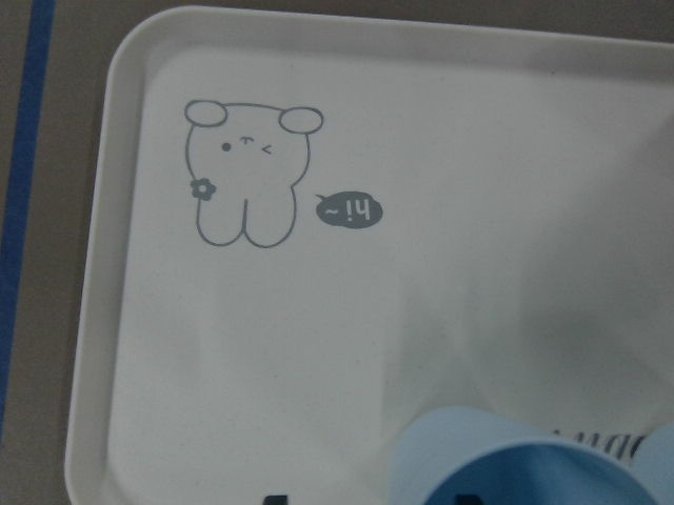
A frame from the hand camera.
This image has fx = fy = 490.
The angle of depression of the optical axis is 85°.
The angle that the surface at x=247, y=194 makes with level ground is 1°.
